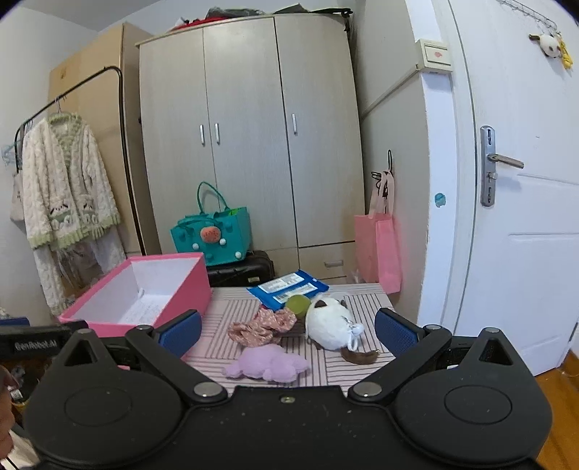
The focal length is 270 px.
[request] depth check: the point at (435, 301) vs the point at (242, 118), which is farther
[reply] the point at (242, 118)
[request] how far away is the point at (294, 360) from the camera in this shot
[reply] 35.5 cm
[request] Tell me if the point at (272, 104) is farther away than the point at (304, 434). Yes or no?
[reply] yes
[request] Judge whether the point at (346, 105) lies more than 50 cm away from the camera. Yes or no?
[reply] yes
